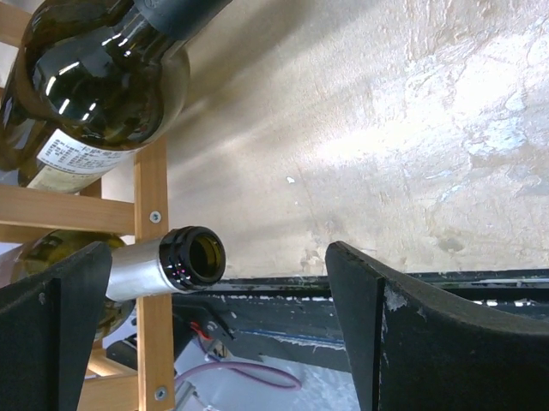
Prompt: Splitting the image down the middle and listing items per half, on which half's list, right or left, does the wine bottle at (93, 100) not appear?
Response: Right.

Prompt: Judging by the camera image, is 'the gripper is not to the right of the wine bottle at (93, 100)' false or true?
Response: False.

